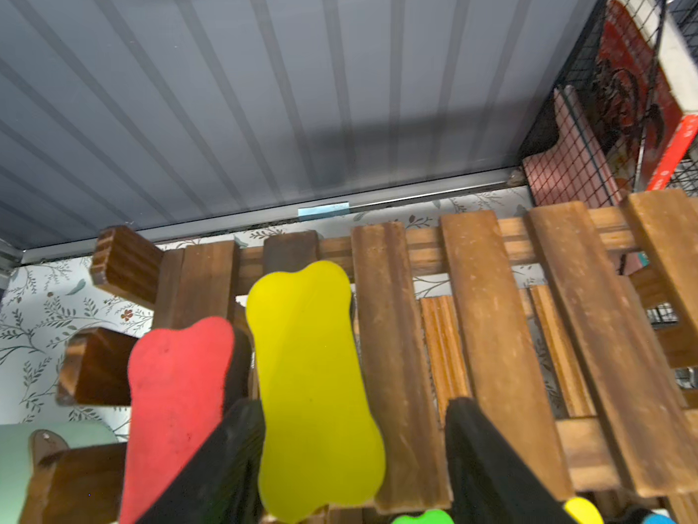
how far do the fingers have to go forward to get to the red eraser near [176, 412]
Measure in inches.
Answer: Approximately 0.4 inches
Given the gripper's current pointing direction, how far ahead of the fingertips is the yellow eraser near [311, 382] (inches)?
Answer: Approximately 0.5 inches
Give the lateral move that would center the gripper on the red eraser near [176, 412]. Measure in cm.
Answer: Left by 5.7 centimetres
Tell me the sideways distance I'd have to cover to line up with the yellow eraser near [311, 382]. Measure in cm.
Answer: Left by 1.2 centimetres
